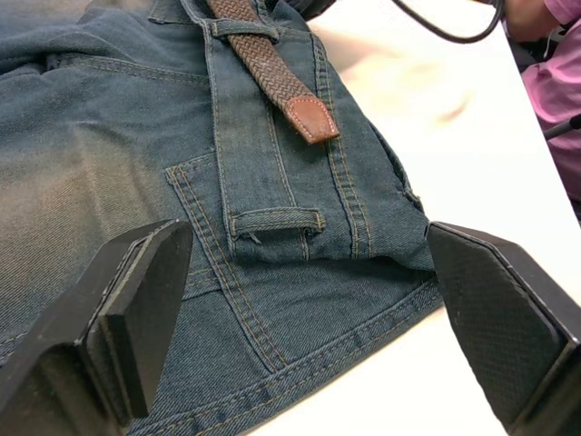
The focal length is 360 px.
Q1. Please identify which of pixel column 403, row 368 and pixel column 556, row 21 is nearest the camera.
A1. pixel column 403, row 368

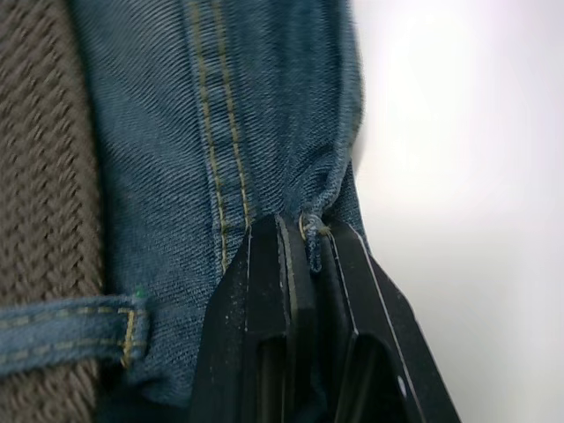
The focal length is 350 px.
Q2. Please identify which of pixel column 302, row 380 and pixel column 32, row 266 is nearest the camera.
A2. pixel column 302, row 380

